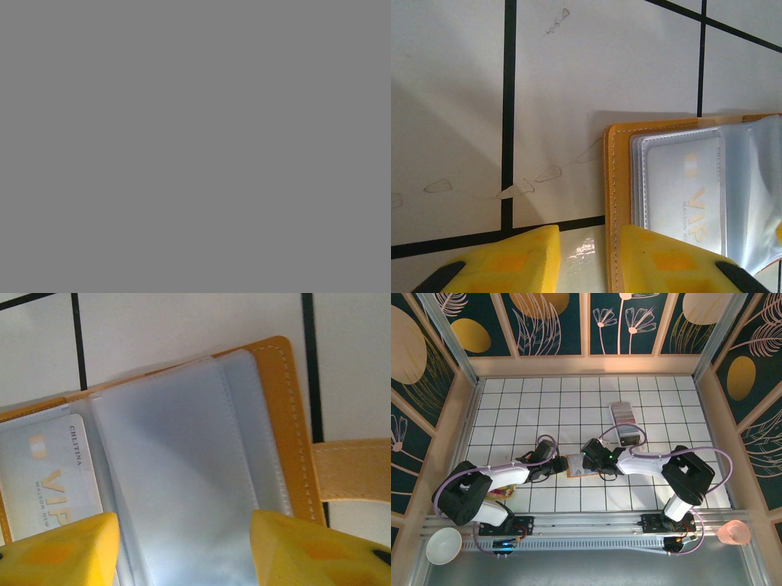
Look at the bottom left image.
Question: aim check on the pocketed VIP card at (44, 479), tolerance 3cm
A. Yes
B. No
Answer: B

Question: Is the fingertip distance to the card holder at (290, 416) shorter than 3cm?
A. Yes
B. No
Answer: B

